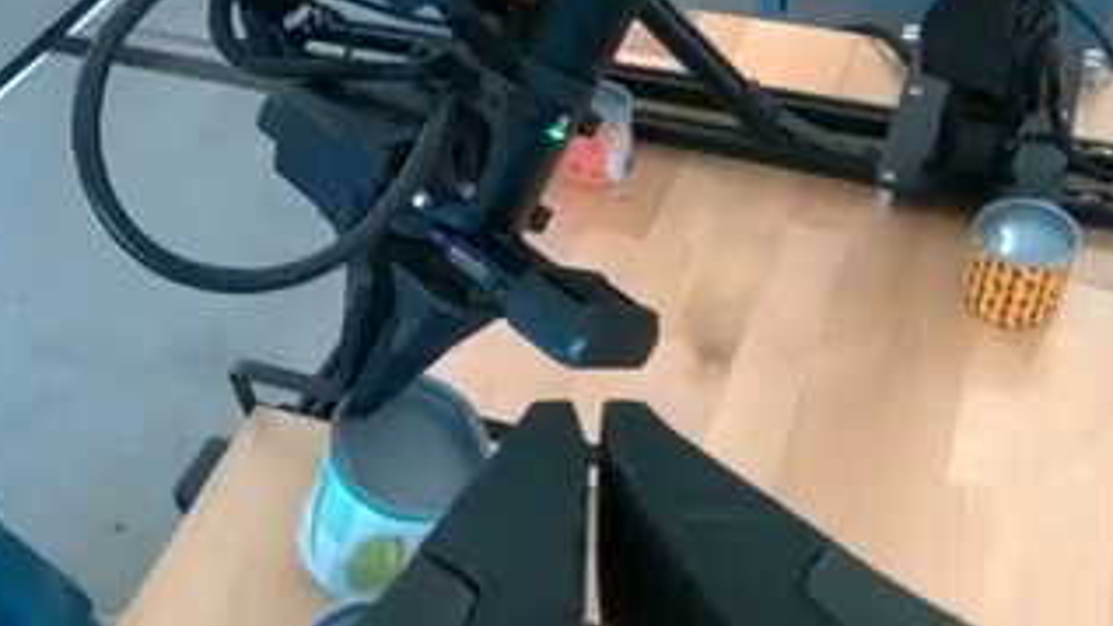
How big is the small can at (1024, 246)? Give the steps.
Actual span ≈ 8.5 cm
Edges: (1012, 328), (1032, 200)
Span in the image = √((1032 − 1012)² + (328 − 200)²) = 130 px
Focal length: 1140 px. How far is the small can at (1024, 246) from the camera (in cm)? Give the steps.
Distance from the camera = focal length × actual span ÷ span in the image = 1140 × 8.5 ÷ 130 = 74.5 cm
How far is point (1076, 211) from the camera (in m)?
0.81
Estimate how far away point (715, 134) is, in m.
0.91
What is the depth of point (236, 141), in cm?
230.5
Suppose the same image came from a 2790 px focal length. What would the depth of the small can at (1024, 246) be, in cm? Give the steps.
Distance from the camera = focal length × actual span ÷ span in the image = 2790 × 8.5 ÷ 130 = 182.4 cm
